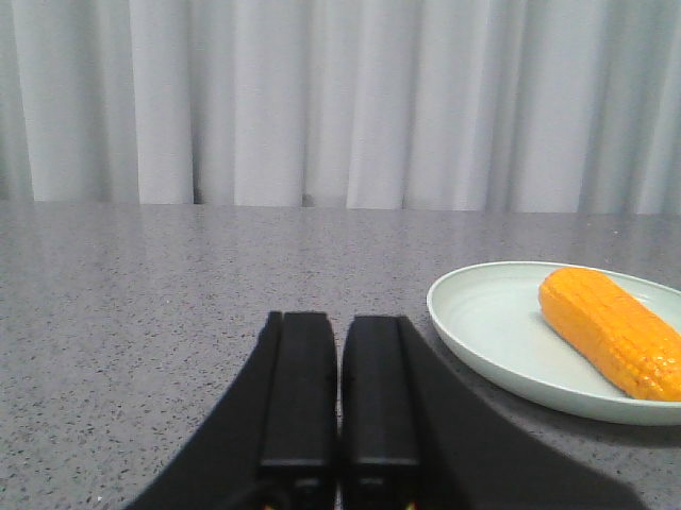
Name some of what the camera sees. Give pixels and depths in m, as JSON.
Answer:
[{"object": "plate", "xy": [484, 320], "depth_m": 0.385}]

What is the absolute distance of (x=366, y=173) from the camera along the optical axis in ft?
2.340

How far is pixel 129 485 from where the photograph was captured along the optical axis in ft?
0.749

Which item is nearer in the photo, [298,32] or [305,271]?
[305,271]

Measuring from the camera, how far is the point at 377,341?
104 mm

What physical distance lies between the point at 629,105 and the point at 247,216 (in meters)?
0.523

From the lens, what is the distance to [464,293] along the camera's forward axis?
1.342 ft

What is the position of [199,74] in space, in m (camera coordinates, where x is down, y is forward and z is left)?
(-0.209, 0.700, 0.190)

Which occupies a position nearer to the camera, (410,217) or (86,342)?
(86,342)

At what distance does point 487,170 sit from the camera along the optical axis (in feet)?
2.368

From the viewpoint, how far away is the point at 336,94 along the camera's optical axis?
701 millimetres

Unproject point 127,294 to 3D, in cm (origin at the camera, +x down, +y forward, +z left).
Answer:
(5.1, 42.4, 17.3)

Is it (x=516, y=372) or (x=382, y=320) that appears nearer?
(x=382, y=320)

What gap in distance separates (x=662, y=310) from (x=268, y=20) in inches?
21.22

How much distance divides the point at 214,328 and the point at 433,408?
31.4 cm

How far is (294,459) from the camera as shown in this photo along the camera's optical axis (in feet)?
0.232

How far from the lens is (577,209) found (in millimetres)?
739

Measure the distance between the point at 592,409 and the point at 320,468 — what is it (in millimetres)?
239
